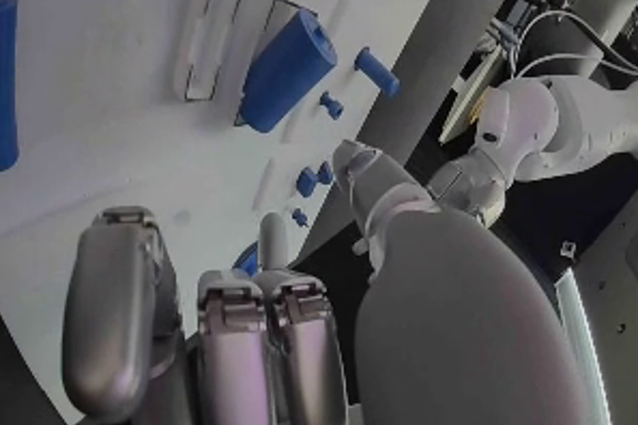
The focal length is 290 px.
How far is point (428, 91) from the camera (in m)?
0.548
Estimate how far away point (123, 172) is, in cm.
12.9
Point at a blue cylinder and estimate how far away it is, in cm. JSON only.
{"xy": [299, 54], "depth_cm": 13.9}
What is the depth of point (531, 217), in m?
2.340
